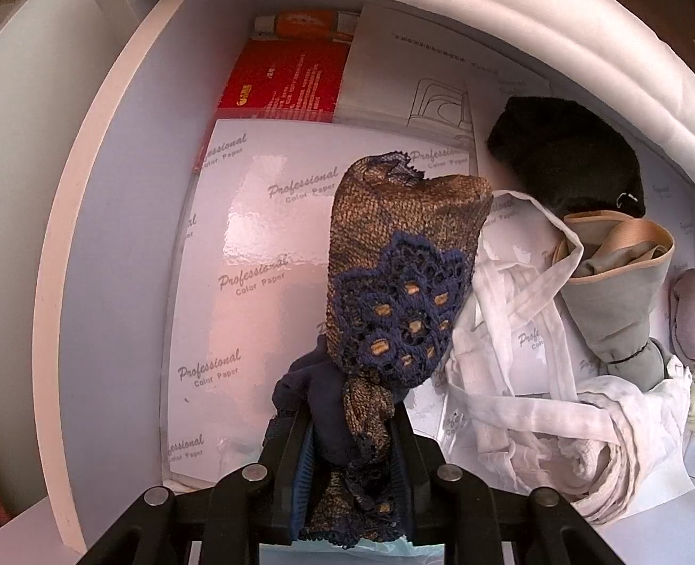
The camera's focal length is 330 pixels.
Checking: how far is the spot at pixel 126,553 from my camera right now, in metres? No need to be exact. Roughly 0.04 metres
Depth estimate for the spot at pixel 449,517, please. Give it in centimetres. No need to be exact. Roughly 6 centimetres
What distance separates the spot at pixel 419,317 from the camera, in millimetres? Roughly 98 millimetres
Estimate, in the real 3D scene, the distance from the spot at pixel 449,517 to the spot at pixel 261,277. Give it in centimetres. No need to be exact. Roughly 14 centimetres
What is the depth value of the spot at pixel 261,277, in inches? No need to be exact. Roughly 7 inches
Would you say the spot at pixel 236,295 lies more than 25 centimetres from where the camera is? No
